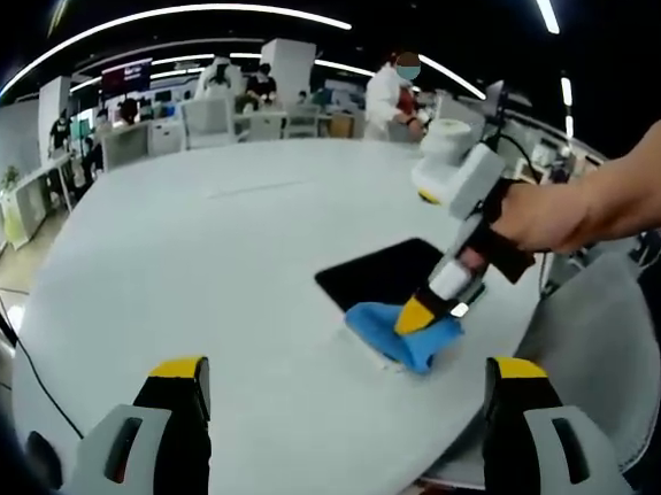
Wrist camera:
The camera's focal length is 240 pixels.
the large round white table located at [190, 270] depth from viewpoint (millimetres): 304
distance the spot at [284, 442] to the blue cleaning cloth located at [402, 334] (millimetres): 151
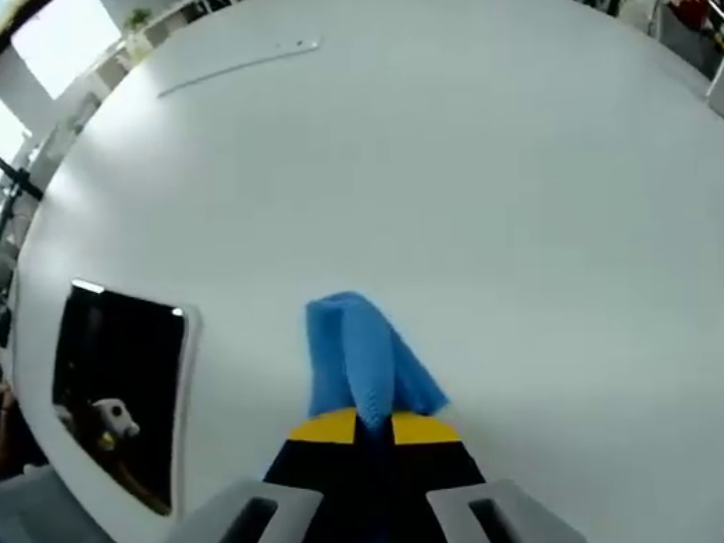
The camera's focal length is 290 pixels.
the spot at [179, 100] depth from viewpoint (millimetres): 306
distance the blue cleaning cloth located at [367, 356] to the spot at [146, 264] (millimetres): 205
